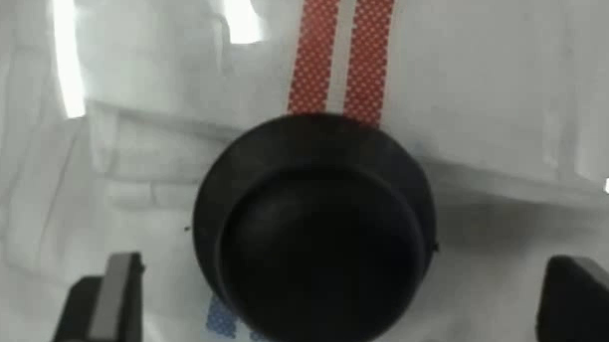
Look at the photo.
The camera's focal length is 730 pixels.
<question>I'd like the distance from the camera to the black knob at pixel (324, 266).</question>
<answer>18.5 cm</answer>
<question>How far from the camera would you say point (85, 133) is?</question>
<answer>21.8 cm</answer>
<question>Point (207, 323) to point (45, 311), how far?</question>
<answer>5.5 cm</answer>
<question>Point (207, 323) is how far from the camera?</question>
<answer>23.3 cm</answer>
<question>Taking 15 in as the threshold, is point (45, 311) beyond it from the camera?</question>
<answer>No</answer>
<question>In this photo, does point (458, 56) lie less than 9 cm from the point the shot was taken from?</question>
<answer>No</answer>
